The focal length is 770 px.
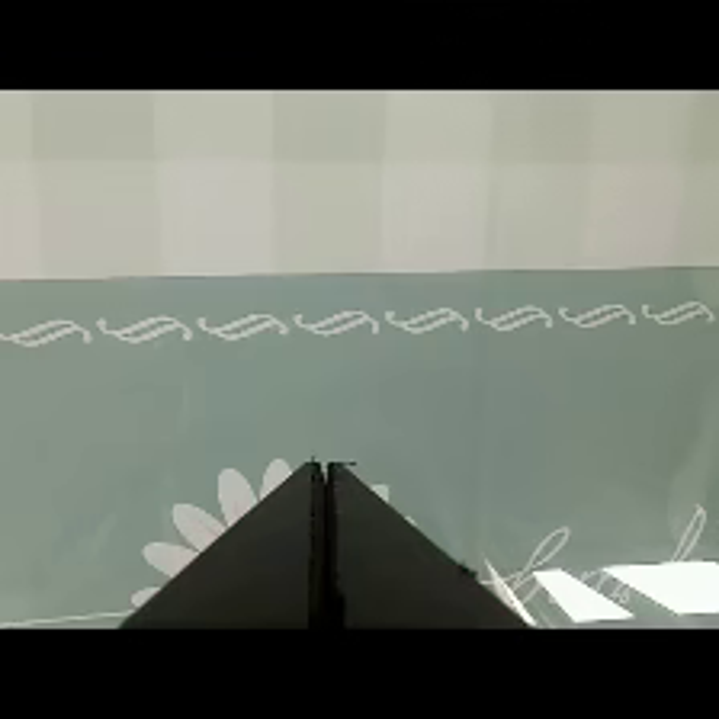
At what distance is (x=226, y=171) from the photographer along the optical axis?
10.47 inches

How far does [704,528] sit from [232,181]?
252 millimetres

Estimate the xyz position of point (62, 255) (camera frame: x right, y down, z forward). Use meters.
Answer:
(-0.093, -0.040, 0.263)

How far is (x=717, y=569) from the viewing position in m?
0.349

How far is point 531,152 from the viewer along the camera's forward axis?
0.284 m

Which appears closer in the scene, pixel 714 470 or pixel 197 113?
pixel 197 113

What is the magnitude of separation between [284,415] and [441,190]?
0.102 metres

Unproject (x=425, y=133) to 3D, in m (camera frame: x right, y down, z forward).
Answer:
(0.032, -0.085, 0.275)

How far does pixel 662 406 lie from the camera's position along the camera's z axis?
0.322 m

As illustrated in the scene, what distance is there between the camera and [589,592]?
33.9cm

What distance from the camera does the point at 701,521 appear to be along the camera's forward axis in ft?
1.117

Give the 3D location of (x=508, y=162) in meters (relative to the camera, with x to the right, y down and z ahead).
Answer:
(0.064, -0.077, 0.283)

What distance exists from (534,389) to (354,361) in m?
0.075

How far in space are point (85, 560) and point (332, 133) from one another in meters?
0.182

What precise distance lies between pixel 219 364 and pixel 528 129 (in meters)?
0.142

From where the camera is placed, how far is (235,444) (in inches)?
11.49

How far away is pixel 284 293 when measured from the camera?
281mm

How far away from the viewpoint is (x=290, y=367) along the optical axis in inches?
11.35

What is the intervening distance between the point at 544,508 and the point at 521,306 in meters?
0.088
